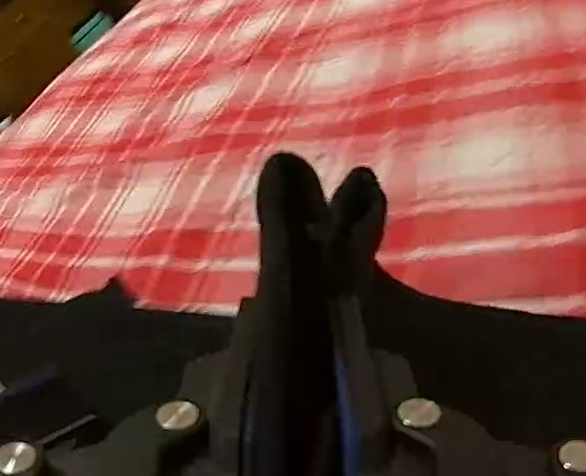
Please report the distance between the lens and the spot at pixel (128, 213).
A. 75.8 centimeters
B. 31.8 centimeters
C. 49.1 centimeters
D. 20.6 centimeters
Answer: C. 49.1 centimeters
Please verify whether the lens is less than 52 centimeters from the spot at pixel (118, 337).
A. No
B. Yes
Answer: B. Yes
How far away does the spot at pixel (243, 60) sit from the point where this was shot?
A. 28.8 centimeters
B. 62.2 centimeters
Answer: B. 62.2 centimeters
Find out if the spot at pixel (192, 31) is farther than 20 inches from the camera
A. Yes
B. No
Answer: A. Yes
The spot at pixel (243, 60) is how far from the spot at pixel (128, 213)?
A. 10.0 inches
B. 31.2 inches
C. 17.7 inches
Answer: A. 10.0 inches
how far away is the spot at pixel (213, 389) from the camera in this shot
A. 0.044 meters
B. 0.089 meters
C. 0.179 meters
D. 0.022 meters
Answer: B. 0.089 meters
